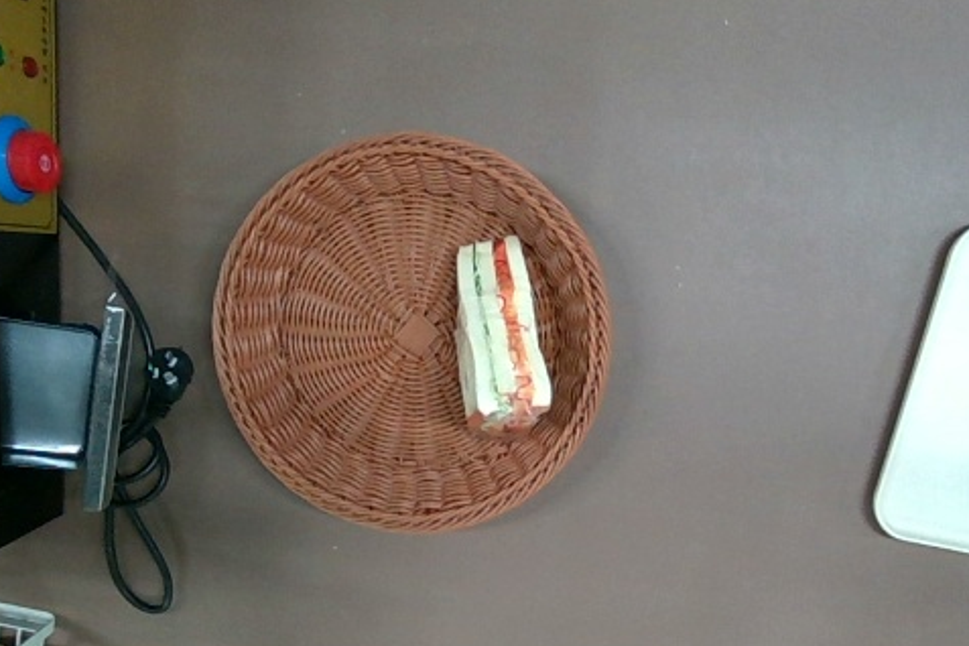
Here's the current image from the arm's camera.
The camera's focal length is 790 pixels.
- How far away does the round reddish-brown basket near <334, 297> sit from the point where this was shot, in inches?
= 24.1
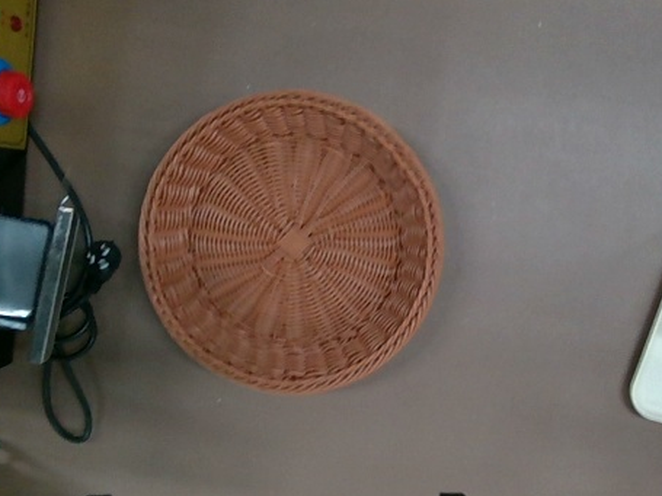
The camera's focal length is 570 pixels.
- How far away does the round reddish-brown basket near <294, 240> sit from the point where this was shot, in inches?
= 22.7
